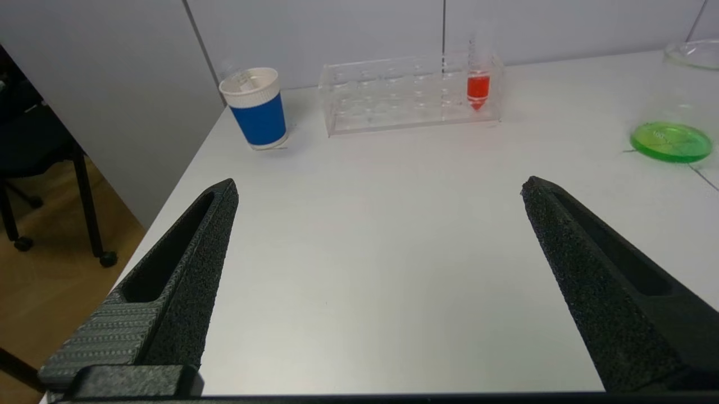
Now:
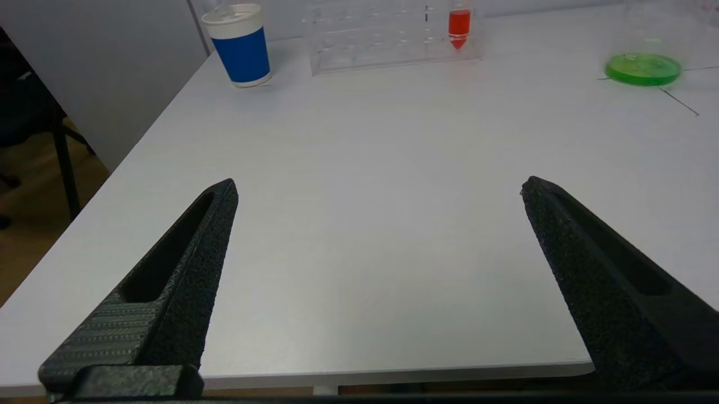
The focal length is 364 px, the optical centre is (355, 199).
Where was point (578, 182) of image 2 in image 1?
hidden
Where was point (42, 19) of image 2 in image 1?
[66, 68]
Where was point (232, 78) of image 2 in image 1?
[250, 141]
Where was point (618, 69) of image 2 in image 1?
[643, 142]
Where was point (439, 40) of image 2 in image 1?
[457, 103]
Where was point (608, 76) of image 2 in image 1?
[633, 148]
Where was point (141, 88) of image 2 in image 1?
[158, 130]
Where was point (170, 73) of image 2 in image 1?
[187, 117]
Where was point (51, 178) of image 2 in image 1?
[71, 199]
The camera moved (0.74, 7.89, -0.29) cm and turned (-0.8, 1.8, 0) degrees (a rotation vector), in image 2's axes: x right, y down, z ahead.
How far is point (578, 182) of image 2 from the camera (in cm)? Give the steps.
Match in image 1: hidden, so can't triangulate
Estimated depth ~ 29.3 cm
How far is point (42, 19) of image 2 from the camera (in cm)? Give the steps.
Match in image 1: (66, 68)
Lens distortion: small
With the camera's turn undone = (66, 68) rotated by (0.8, -1.8, 0) degrees = (45, 59)
Shift in y = 59 - 19 = 40 px
Pixels from centre = 59 - 199 = -140 px
Depth = (focal length * move down - pixels from centre * move ahead) / shift = (364 * 7.89 - (-140) * (-0.29)) / 40 = (2871.96 - 40.6) / 40 = 2831.36 / 40 = 70.8 cm
